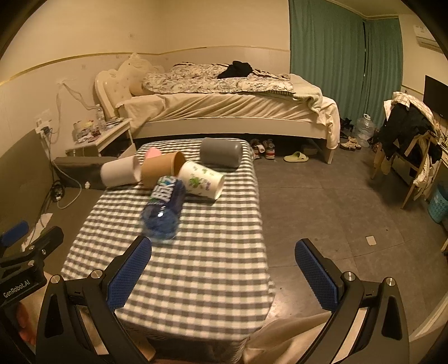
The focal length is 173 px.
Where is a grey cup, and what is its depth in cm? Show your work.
Position in the image: (221, 152)
Endpoints: (199, 151), (242, 155)
Size in the image = √((242 − 199)² + (155 − 151)²) = 43 px
Real size ≈ 10.9 cm
Distance = focal length × real size ÷ size in the image = 173 × 10.9 ÷ 43 = 43.9 cm
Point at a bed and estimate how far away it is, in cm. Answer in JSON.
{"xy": [224, 103], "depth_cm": 119.4}
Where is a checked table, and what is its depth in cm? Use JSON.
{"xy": [212, 252], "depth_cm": 26.6}
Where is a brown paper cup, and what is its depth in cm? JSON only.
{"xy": [162, 173], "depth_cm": 33.7}
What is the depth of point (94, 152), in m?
0.857
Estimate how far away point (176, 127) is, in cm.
129.1
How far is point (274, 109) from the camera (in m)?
1.199
